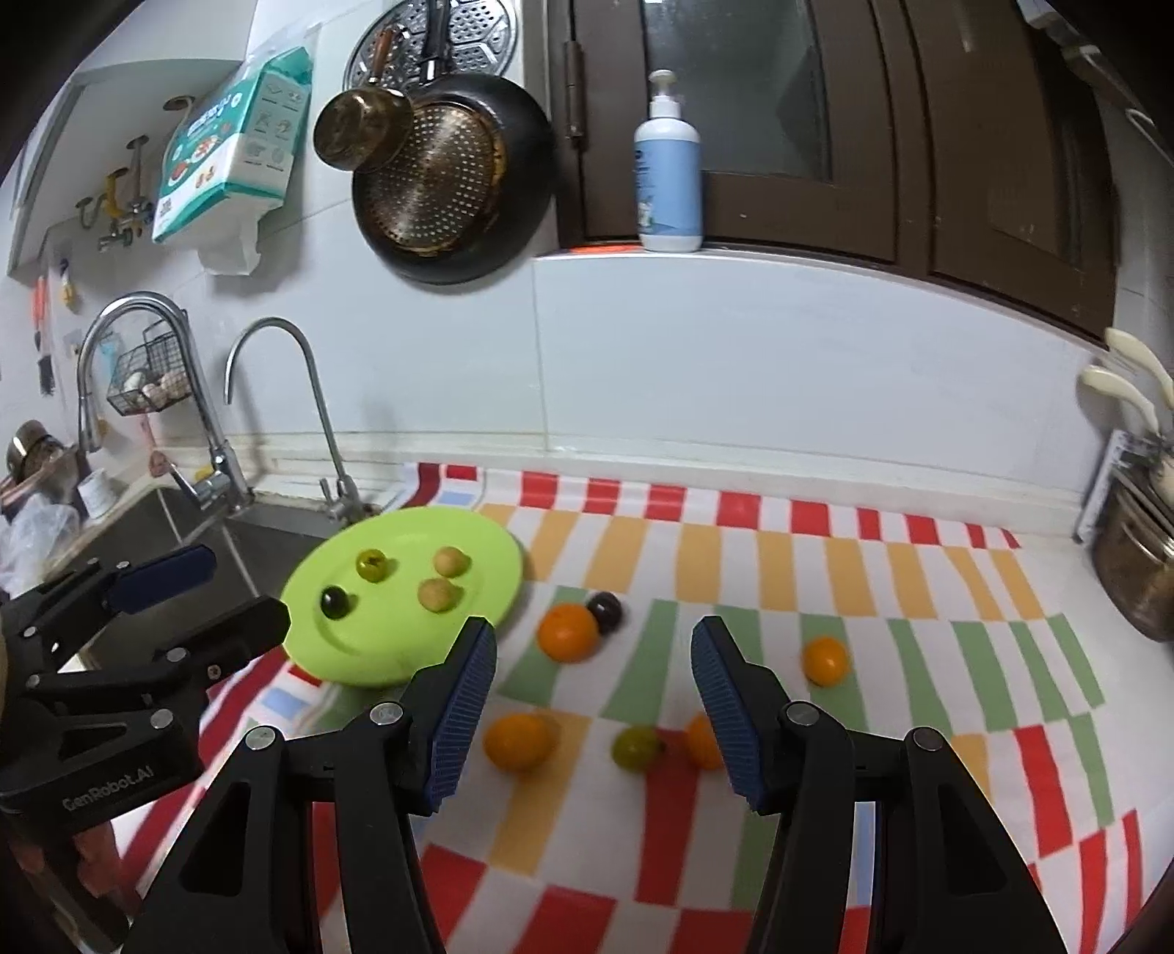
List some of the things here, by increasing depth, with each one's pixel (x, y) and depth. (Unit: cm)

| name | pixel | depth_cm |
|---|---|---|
| orange fruit | [703, 748] | 21.3 |
| green olive | [635, 748] | 21.8 |
| orange fruit | [516, 742] | 22.1 |
| orange fruit | [825, 660] | 25.6 |
| orange fruit | [568, 632] | 28.6 |
| metal saucepan | [471, 183] | 30.9 |
| black olive | [607, 610] | 31.3 |
| green plate | [387, 636] | 31.4 |
| black olive | [335, 604] | 32.0 |
| beige round nut | [436, 595] | 32.3 |
| green olive | [372, 565] | 35.7 |
| beige round nut | [448, 561] | 36.3 |
| metal faucet | [348, 508] | 46.1 |
| metal faucet | [227, 481] | 50.8 |

